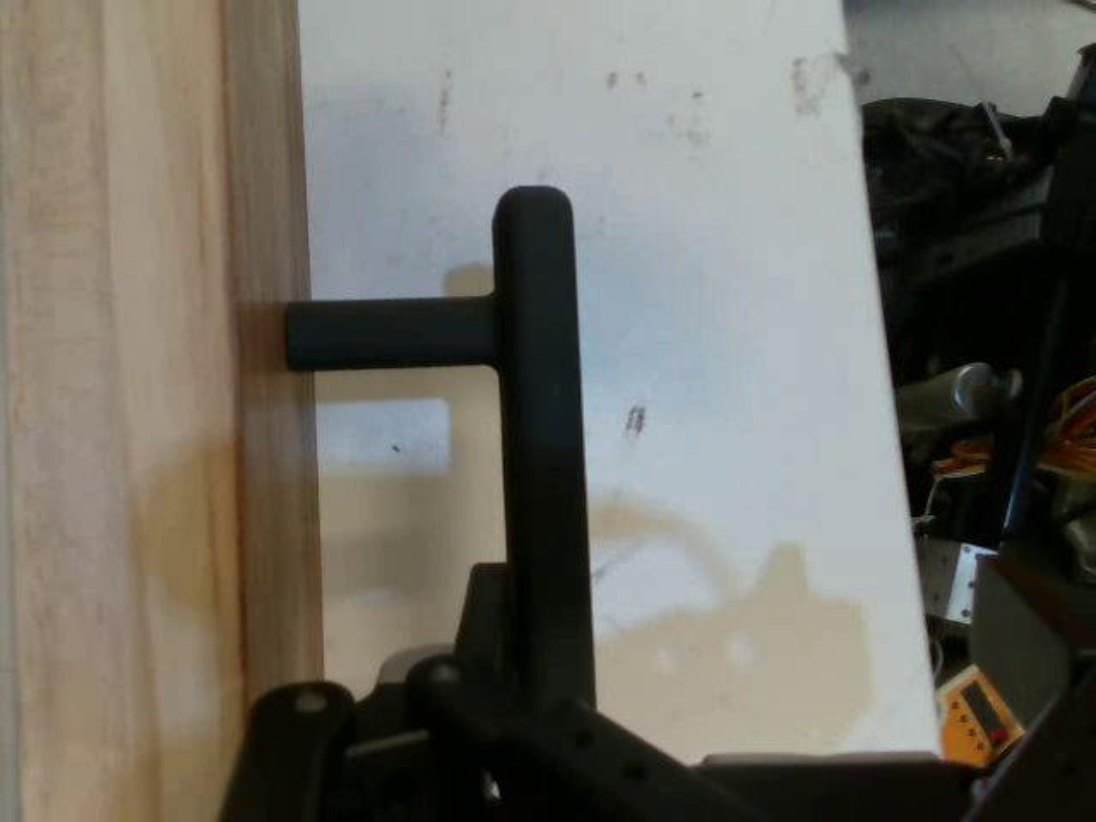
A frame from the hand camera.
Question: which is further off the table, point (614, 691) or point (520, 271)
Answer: Point (520, 271).

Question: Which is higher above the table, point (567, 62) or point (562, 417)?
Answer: Point (562, 417).

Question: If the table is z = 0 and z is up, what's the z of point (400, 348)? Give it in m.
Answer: ~0.062 m.

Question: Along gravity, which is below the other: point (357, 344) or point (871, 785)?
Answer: Point (357, 344).

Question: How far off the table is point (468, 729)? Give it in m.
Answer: ~0.147 m.

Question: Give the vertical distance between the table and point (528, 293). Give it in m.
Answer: ~0.073 m.

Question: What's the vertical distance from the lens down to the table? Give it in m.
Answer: ~0.267 m.

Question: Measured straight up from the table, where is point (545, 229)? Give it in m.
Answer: ~0.071 m.

